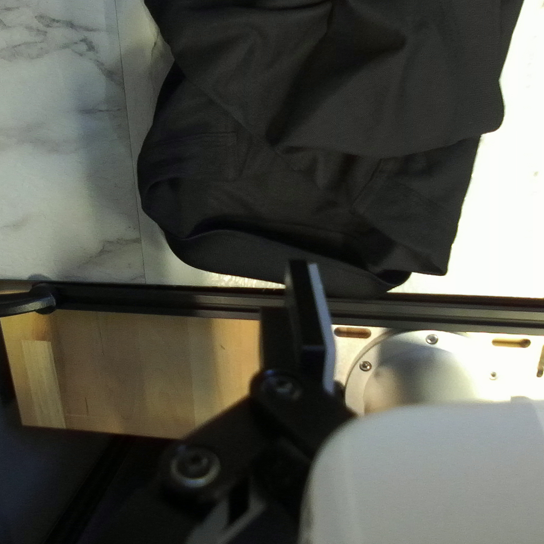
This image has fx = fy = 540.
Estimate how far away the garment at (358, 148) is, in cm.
34.8
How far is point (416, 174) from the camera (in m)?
0.352
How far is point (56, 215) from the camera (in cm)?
44.7
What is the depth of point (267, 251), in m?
0.390
